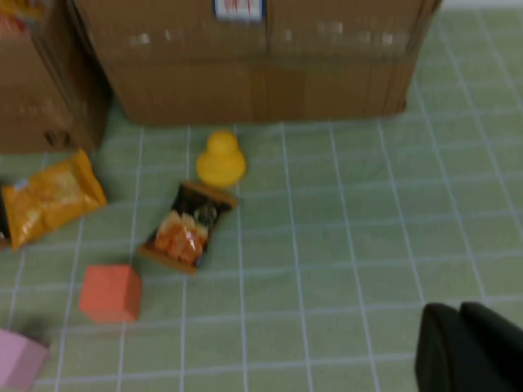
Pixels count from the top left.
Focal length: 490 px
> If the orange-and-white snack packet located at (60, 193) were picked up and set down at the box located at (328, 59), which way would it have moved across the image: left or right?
right
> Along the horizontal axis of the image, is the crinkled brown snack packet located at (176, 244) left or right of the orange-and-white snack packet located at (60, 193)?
right
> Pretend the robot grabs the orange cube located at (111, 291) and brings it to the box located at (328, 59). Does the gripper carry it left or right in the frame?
right
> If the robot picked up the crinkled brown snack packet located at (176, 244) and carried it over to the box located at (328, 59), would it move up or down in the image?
up
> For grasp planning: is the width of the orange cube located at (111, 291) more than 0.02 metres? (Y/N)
Y
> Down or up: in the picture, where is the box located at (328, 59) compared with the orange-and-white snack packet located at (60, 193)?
up
